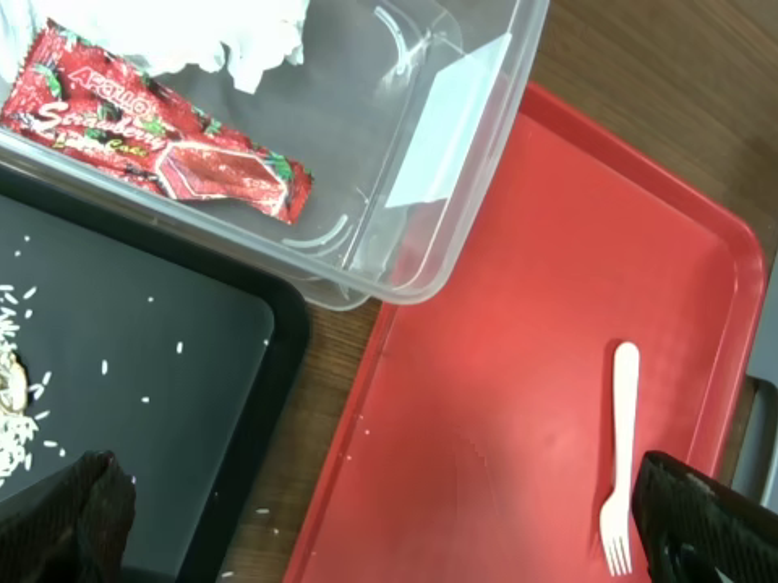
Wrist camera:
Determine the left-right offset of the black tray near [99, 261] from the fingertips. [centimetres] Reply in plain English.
Centering the tool tip on the black tray near [99, 261] calls for a sideways translation of 13.3 centimetres left.
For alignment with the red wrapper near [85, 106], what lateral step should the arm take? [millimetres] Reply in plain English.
Lining my fingers up with the red wrapper near [85, 106] takes a sideways move of 134 millimetres left.
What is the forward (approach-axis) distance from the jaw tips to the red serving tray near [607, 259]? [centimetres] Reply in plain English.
In the pointing direction, the distance still to close between the jaws and the red serving tray near [607, 259] is 26.8 centimetres.
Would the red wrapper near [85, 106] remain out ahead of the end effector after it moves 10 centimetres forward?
yes
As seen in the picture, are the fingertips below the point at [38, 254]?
Yes.
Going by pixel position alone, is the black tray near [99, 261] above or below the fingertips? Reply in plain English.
The black tray near [99, 261] appears above the fingertips in the frame.
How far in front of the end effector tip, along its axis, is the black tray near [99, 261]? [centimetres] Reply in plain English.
The forward offset of the black tray near [99, 261] from the gripper's fingertips along the gripper's pointing direction is 15.7 centimetres.
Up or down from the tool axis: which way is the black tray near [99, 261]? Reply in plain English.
For pointing at the black tray near [99, 261], the required vertical shift in the gripper's frame is down.
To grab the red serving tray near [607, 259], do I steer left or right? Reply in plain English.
To grasp the red serving tray near [607, 259], the jaws have to slide right.
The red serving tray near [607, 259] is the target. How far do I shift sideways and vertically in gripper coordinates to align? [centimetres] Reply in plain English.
Aligning the claw with the red serving tray near [607, 259] in the end effector's frame takes 15.5 centimetres right and 6.8 centimetres down.
